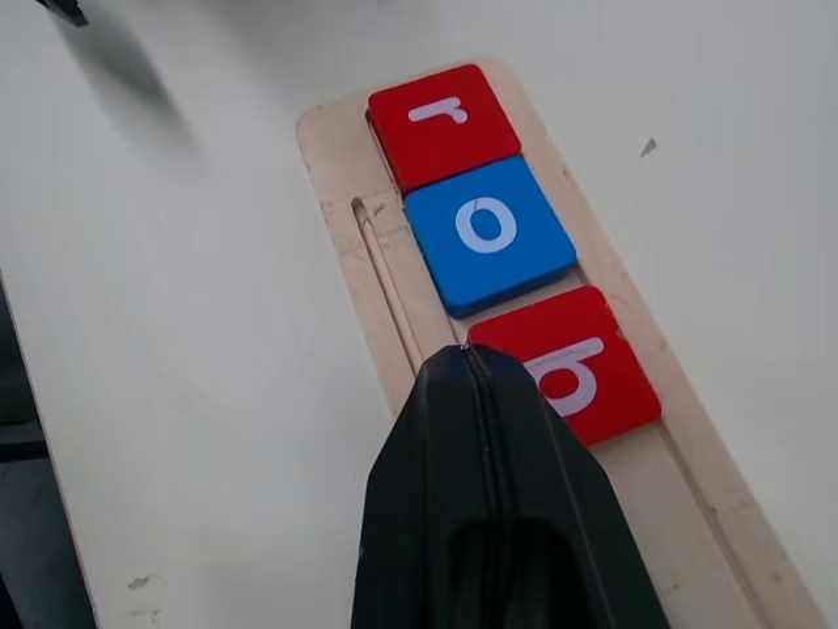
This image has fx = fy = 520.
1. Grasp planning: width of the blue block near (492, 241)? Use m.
About 0.033 metres.
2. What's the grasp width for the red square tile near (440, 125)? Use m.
0.034 metres or so.
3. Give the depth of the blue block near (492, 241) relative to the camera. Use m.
Close to 0.123 metres.
